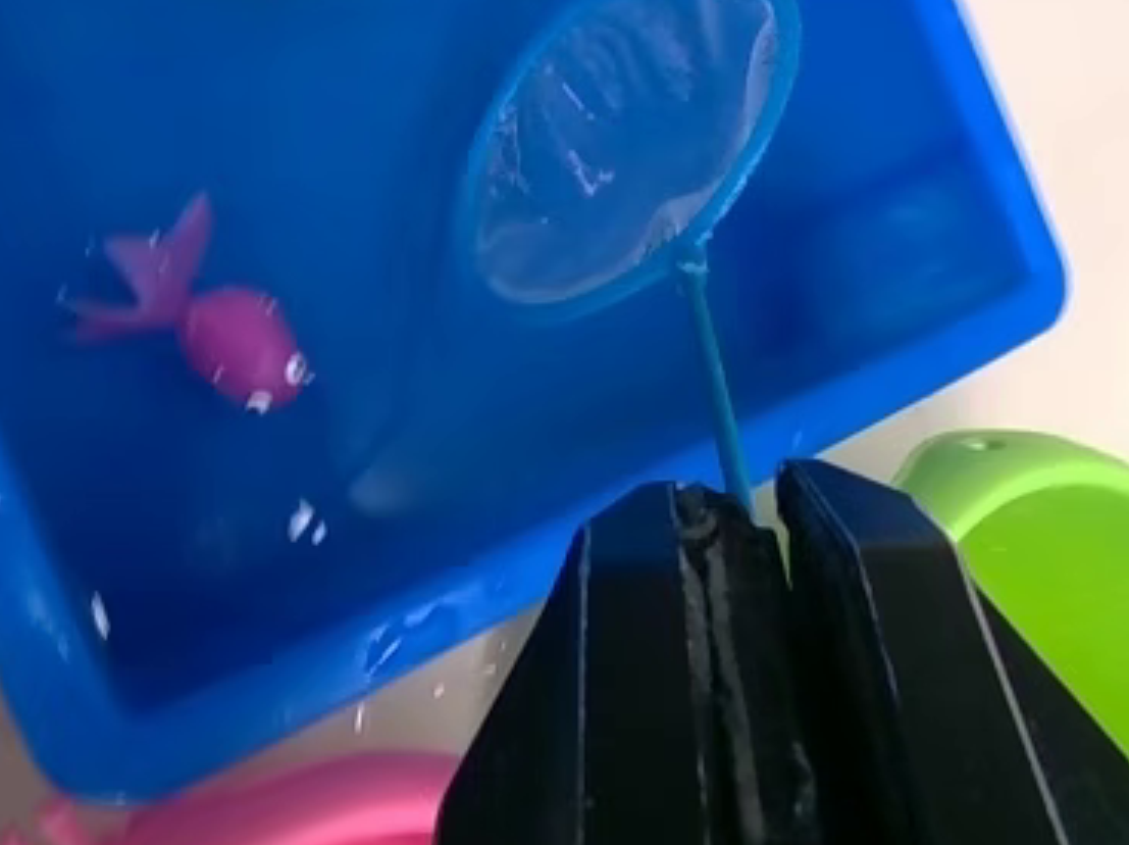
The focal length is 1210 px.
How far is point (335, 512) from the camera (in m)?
0.224
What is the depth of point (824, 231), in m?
0.286
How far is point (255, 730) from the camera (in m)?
0.153
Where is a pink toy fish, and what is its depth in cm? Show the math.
Location: (231, 329)
Edge pixels: (123, 237), (228, 395)
Size in pixels = sqrt((228 - 123)^2 + (395 - 237)^2) = 190 px
Actual size: about 3.5 cm
Depth = focal length * actual size / size in pixels = 1210 * 3.5 / 190 = 22.3 cm
